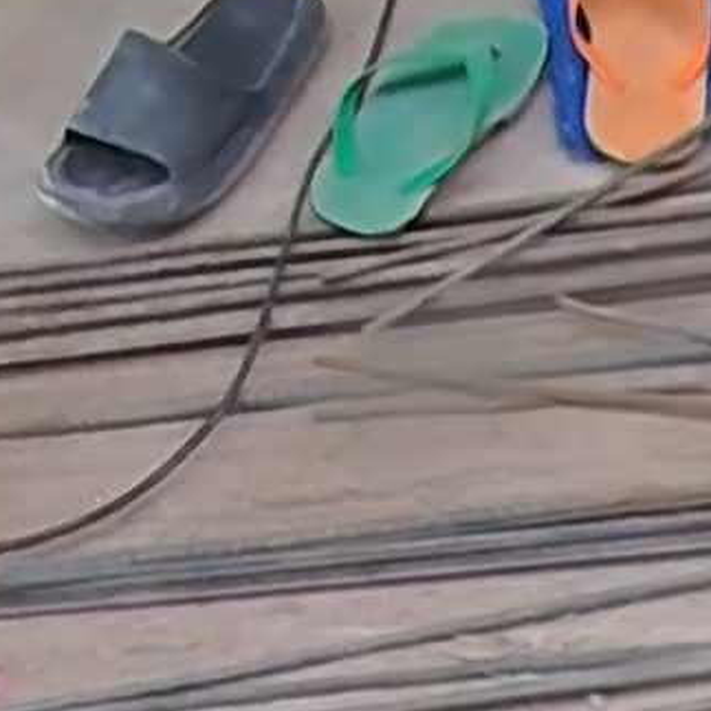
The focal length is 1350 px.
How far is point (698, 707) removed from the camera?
64.9 centimetres

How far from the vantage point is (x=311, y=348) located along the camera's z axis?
85.7 centimetres

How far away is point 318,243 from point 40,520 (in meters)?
0.267

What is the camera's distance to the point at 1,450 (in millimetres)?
828

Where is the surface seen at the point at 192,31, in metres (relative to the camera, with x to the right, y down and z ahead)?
(-0.123, -0.243, 1.050)

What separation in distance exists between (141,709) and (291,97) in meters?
0.499

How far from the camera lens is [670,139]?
38.10 inches

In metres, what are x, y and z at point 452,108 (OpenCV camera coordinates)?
(0.069, -0.172, 0.968)

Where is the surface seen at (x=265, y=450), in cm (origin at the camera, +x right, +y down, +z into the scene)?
(-5.4, 5.7, 80.0)

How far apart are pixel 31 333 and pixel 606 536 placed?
1.313 feet

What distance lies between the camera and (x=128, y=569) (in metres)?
0.740

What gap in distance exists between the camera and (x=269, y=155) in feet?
3.258

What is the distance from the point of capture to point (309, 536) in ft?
2.448

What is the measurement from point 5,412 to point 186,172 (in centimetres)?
22.1

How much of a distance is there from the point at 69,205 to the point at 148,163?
0.064 meters

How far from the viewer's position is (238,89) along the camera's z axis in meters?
0.985

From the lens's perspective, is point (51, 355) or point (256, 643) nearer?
point (256, 643)

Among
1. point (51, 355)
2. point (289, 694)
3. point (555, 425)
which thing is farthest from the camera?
point (51, 355)

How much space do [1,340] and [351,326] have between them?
9.06 inches

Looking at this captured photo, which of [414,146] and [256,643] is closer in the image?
[256,643]

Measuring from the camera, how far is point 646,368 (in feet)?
2.694

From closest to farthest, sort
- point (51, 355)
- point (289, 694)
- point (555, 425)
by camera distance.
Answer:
point (289, 694) → point (555, 425) → point (51, 355)

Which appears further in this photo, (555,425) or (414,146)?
(414,146)
